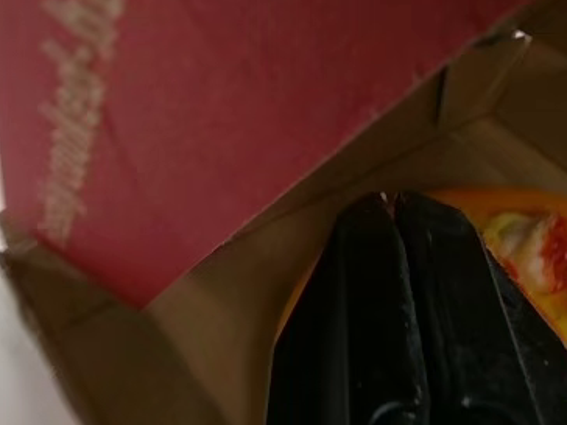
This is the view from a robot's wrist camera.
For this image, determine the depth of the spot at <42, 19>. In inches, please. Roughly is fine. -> about 3 in
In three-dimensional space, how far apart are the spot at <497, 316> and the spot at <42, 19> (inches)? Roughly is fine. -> about 3 in
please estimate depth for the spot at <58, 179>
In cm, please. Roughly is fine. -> about 12 cm
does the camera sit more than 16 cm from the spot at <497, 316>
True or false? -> false
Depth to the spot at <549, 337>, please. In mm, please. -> about 65 mm
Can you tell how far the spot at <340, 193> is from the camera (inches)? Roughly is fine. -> about 9 in
